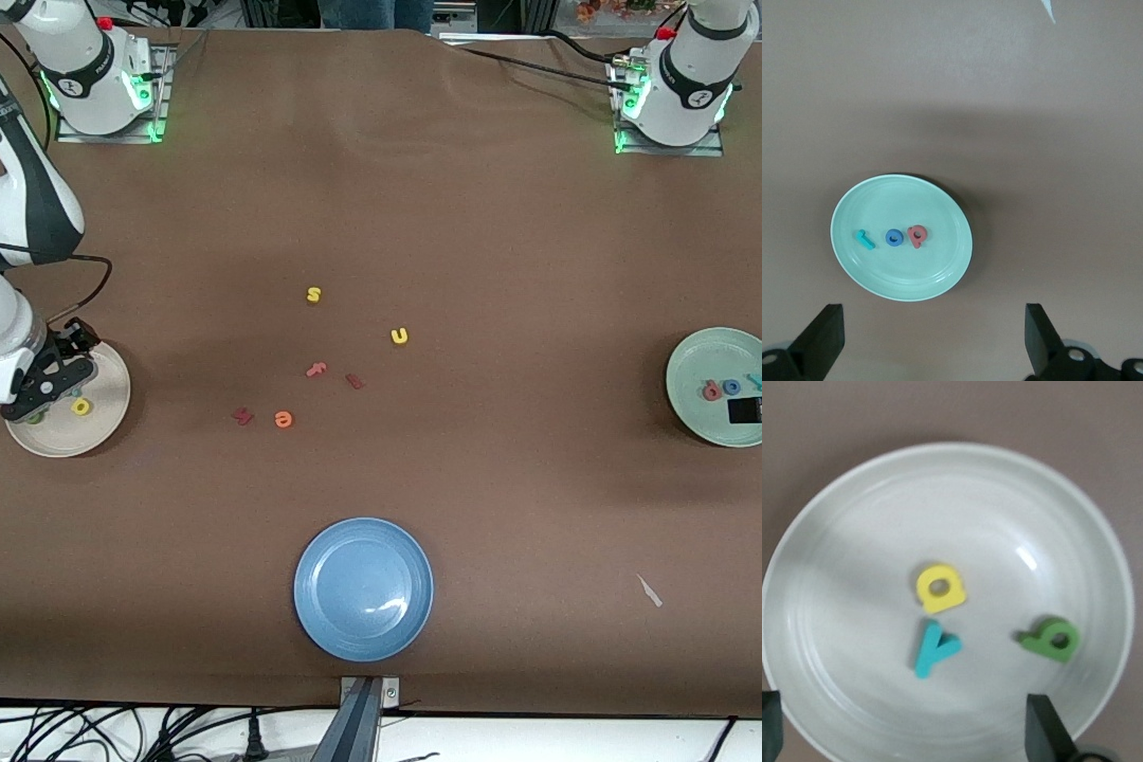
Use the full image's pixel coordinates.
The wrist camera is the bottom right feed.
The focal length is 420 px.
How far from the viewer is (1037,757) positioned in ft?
0.445

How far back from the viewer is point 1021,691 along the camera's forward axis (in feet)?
0.847

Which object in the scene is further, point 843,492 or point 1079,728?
point 1079,728

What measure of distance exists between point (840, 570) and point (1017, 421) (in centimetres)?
12.4

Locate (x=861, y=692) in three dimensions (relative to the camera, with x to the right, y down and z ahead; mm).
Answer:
(-54, 71, 249)

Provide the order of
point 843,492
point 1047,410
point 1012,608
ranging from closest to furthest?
point 843,492 < point 1047,410 < point 1012,608

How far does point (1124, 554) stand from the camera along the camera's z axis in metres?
0.247

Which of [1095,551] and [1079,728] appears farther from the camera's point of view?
[1079,728]

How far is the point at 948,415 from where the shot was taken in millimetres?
216

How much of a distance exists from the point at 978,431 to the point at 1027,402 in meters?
0.030

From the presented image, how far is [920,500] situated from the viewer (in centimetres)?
21.7

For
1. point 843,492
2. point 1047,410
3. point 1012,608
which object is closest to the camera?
point 843,492

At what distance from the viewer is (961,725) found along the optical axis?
26.0 cm

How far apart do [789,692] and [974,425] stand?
0.582 ft

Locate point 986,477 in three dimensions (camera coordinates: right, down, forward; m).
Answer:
(0.017, -0.048, 0.214)

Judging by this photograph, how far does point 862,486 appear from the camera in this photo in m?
0.203

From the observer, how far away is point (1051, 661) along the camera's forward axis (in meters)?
0.253

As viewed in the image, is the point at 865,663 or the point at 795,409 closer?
the point at 795,409

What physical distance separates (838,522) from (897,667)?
3.64 inches

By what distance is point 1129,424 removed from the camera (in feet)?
0.744

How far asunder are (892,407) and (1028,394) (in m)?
0.071

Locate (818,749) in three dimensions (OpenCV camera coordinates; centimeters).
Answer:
(-7.5, 10.0, 23.7)

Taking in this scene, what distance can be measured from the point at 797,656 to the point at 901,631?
59mm
